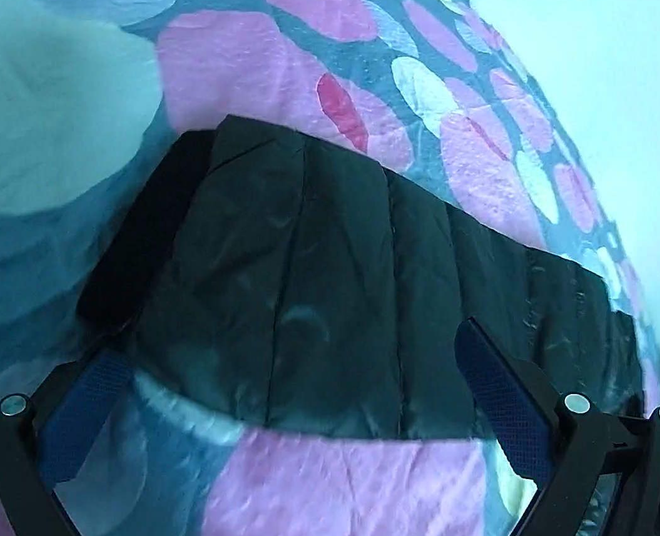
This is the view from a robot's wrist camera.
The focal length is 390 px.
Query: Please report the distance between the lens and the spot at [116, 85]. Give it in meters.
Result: 0.114 meters
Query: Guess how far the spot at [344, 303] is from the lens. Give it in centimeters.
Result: 13.4 centimeters
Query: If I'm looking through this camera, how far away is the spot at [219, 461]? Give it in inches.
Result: 4.0 inches
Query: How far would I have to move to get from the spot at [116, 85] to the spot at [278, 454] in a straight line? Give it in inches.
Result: 5.6 inches
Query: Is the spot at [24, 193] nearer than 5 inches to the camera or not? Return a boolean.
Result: true
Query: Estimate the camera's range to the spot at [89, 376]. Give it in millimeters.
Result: 75 millimeters
